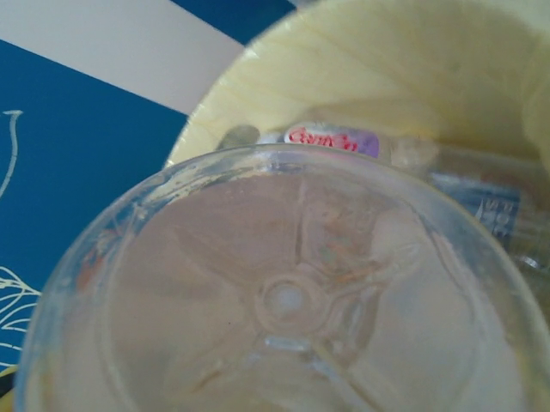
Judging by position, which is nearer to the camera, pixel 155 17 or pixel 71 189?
pixel 71 189

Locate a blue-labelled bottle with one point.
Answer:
(481, 202)

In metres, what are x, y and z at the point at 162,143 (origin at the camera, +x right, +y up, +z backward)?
(-0.110, 0.060, -0.330)

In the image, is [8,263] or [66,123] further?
[66,123]

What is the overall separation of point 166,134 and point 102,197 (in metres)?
0.086

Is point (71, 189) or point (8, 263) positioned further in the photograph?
point (71, 189)

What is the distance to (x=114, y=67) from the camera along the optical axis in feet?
0.991

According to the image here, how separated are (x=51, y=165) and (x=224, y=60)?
211 mm

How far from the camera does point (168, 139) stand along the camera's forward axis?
0.334 metres

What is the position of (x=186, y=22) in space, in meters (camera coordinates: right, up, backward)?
(-0.093, 0.191, -0.350)

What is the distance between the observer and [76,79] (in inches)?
11.10

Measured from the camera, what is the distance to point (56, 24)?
0.273 m

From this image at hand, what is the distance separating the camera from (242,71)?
0.197 m

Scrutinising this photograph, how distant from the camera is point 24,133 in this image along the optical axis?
258 mm

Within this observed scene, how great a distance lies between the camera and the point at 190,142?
0.799ft

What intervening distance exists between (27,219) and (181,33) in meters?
0.228

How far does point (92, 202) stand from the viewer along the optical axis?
287 mm

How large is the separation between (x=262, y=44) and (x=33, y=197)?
0.700ft

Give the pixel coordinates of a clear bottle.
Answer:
[284, 300]
